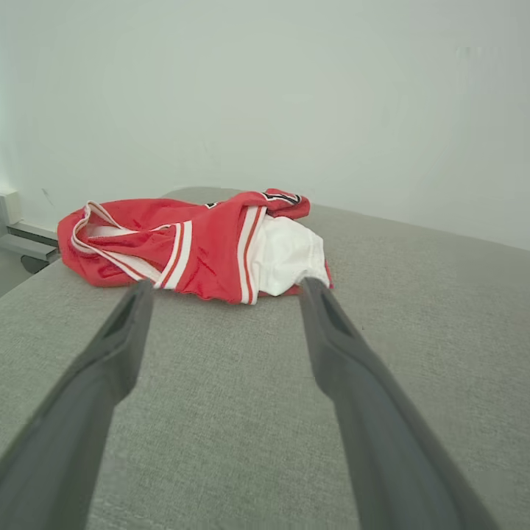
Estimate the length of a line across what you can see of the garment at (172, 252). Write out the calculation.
Physical span ~ 25.0 cm
Edge pixels: (62, 260), (321, 242)
Apparent span = sqrt((321 - 62)**2 + (260 - 242)**2) = 260 px
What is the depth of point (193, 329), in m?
0.285
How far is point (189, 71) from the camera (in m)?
0.679
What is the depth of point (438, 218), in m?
0.653
